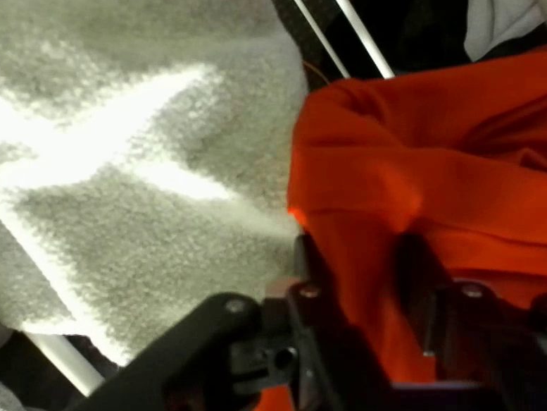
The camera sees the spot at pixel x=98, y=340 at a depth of 181 mm.
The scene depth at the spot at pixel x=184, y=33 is 166 mm.
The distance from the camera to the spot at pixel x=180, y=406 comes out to 93 mm.
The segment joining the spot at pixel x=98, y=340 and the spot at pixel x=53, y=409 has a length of 60 mm.
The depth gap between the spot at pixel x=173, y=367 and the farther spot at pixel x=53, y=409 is 117 mm.
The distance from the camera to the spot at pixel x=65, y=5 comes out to 151 mm.
